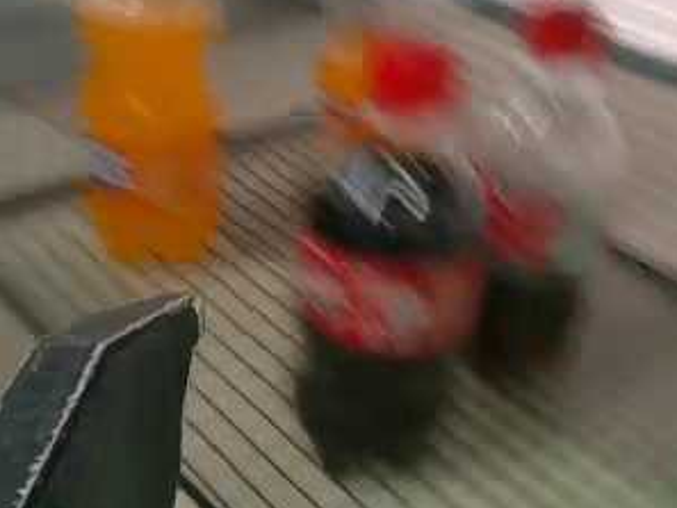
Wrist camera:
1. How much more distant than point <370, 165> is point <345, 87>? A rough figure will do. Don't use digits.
fifteen centimetres
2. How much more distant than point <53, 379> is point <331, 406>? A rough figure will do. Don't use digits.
twenty-six centimetres
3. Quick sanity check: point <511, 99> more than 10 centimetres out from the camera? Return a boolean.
true
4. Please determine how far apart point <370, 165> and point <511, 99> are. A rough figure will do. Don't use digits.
seven centimetres
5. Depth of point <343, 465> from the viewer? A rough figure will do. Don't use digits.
thirty-four centimetres
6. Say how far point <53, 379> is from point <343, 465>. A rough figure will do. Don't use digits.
twenty-eight centimetres
